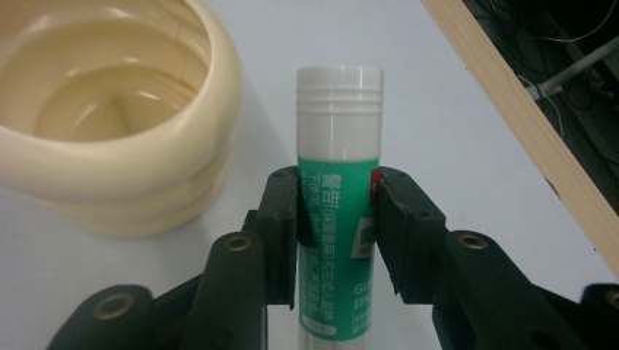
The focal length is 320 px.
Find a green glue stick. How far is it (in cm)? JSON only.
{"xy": [337, 91], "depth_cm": 8.4}
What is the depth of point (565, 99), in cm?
146.0
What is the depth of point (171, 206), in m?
0.144
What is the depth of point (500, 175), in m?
0.279
